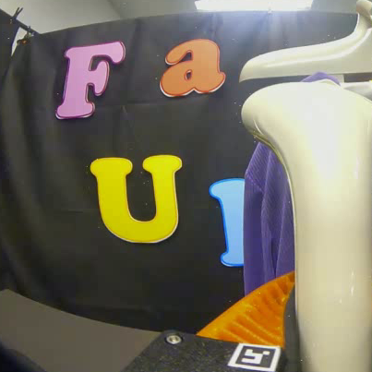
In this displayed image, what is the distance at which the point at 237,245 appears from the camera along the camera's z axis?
3.002 feet

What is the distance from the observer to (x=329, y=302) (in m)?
0.09

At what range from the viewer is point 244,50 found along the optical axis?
3.236 feet

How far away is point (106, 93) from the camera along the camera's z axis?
1.04 metres

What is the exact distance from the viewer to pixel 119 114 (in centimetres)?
102.9

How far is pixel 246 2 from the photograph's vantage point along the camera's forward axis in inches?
95.16

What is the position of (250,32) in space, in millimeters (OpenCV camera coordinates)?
(195, -654, 993)

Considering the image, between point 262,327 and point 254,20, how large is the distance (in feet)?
3.98

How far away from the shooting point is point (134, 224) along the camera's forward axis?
99.5 centimetres

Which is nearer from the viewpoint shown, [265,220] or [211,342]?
[211,342]

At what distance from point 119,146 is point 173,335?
0.98 meters

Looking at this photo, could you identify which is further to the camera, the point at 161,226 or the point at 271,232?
the point at 161,226

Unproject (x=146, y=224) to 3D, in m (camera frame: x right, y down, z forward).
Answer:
(-0.138, 0.142, 0.988)

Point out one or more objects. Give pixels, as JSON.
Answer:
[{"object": "cream garment steamer", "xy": [331, 238]}]

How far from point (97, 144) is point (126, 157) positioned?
0.12 m

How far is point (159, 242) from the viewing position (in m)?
0.98

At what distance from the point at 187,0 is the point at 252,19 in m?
2.10
